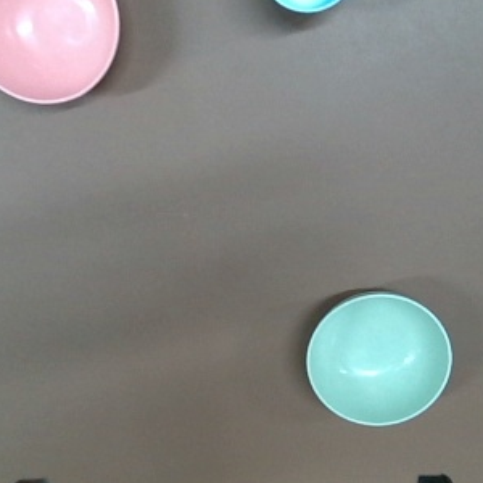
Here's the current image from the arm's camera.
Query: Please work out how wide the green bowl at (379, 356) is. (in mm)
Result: It measures about 132 mm.
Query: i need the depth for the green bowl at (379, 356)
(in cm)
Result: Approximately 62.7 cm.
